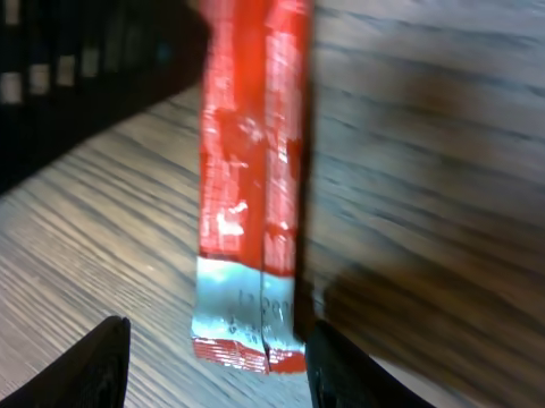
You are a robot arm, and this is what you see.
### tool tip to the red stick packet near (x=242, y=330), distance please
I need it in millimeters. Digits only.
7

